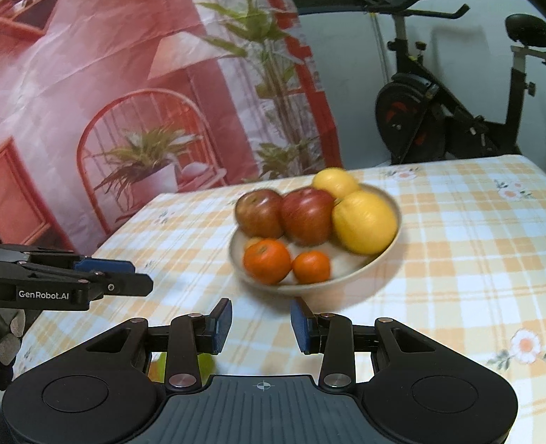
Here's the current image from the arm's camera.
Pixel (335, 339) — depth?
3.1 inches
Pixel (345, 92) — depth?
51.0 inches
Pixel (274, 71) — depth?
32.0 inches
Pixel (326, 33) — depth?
44.6 inches
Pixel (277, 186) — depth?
18.9 inches
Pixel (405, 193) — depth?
12.8 inches
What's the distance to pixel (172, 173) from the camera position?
29.0 inches
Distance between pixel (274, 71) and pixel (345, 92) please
25.7 inches
